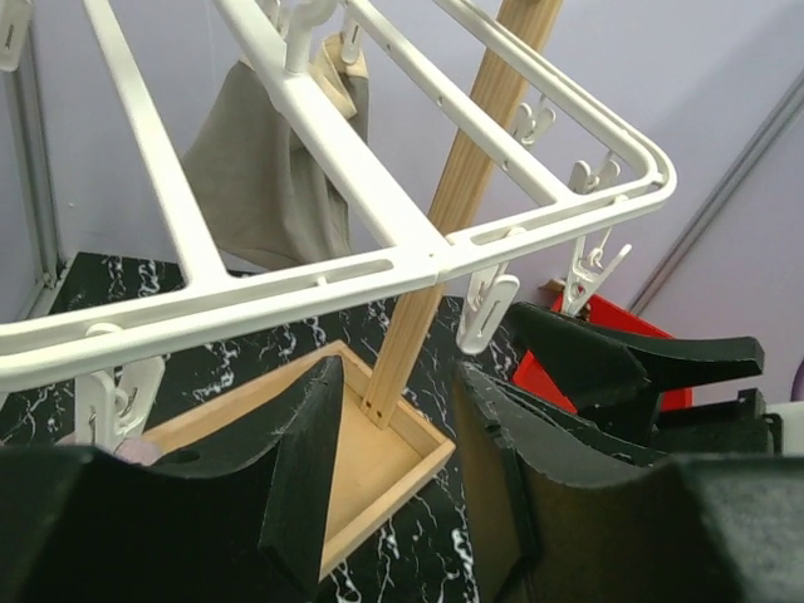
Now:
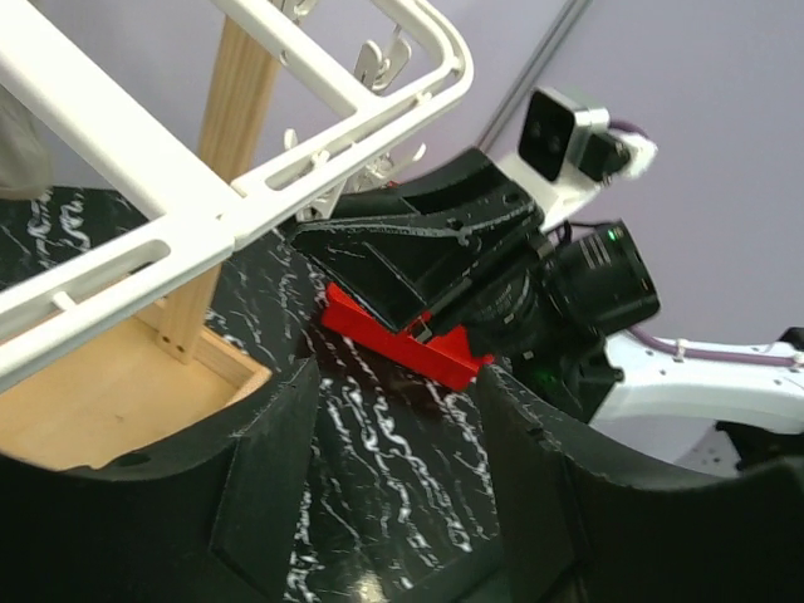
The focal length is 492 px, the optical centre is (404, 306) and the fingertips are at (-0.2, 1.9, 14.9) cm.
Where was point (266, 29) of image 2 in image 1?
[495, 144]
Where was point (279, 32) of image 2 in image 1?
[506, 147]
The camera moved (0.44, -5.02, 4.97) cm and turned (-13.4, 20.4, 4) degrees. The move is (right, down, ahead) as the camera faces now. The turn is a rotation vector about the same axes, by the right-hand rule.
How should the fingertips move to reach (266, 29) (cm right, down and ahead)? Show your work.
Match in image 1: (495, 144)
Lens distortion: small
Without the rotation = (495, 144) rotated by (13.4, -20.4, -4) degrees = (300, 1)
Parallax in x = 300 - 266 = 34 px
Pixels from centre = 300 - 404 = -104 px
Depth = (focal length * move right - pixels from centre * move ahead) / parallax = (492 * 0.44 - (-104) * 4.97) / 34 = (216.48 - (-516.88)) / 34 = 733.36 / 34 = 21.6 cm
Right of the camera = (x - centre x) * depth / focal length = (266 - 404) * 21.6 / 492 = -6.1 cm
Down from the camera = (y - centre y) * depth / focal length = (29 - 306) * 21.6 / 492 = -12.2 cm
From the fingertips = (right, down, depth) - fingertips = (-6.1, -12.2, 21.6) - (-0.2, 1.9, 14.9) = (-5.9, -14.1, 6.7) cm
Is that point where the fingertips would close? no
